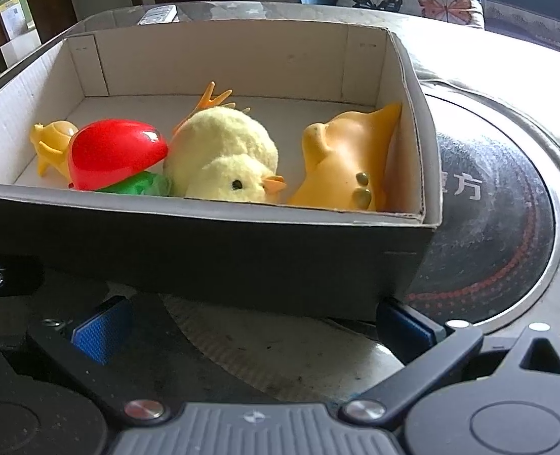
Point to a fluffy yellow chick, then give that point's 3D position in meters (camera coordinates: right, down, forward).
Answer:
[225, 150], at (-0.025, -0.035, 0.167)

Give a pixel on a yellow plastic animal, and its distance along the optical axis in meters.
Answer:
[49, 143], 0.206 meters

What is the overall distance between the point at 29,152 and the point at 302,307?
238mm

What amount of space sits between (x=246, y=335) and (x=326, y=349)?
34 mm

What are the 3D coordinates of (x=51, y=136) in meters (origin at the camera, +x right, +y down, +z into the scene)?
(-0.146, -0.057, 0.205)

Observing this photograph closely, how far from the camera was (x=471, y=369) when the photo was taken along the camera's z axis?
77 millimetres

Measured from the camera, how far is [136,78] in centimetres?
28.9

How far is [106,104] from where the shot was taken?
0.286 metres

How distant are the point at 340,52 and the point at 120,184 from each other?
0.602ft

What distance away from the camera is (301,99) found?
0.928 feet

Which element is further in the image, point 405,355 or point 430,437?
point 405,355

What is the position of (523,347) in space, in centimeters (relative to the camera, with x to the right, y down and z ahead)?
(5.7, 2.9, 7.2)

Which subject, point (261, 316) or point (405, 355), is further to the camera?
point (261, 316)

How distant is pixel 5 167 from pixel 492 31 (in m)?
1.733

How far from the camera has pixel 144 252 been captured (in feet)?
0.419

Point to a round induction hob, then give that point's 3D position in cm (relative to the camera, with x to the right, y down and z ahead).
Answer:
[502,223], at (13.0, -0.1, 19.2)

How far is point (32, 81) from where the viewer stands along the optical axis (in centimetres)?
22.9

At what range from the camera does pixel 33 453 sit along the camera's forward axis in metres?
0.040

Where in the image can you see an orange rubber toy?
[348,161]

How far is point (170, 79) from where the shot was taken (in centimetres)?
28.8

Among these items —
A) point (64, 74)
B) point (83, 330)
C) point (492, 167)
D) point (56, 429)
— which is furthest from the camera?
point (64, 74)

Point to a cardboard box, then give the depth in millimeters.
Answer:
(178,242), 119 millimeters
